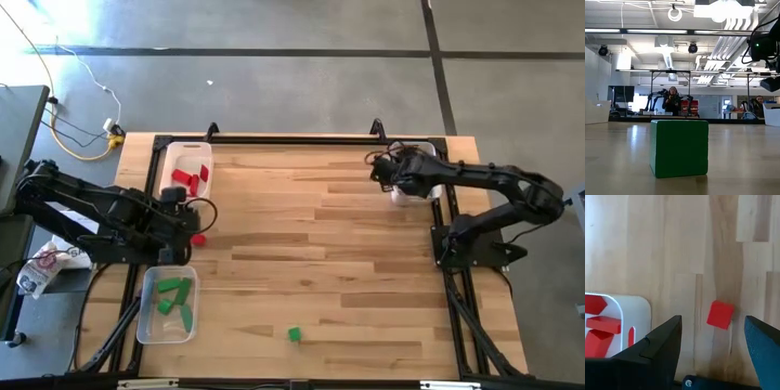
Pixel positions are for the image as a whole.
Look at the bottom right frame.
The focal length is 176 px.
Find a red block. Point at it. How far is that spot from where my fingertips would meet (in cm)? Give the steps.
Where the fingertips would meet: pixel (716, 324), depth ≈ 11.0 cm
Red block: pixel (719, 314), depth ≈ 23.4 cm
Forward = object depth - fingertip depth = 23.4 - 11.0 = 12.4 cm
Right of the fingertips ≈ 1.5 cm
Down from the fingertips ≈ 0.8 cm
Distance = √(forward² + right² + down²) = √(12.4² + 1.5² + 0.8²) = 12.5 cm
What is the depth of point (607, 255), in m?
0.303
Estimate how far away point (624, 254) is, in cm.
29.4
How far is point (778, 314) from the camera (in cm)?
24.2
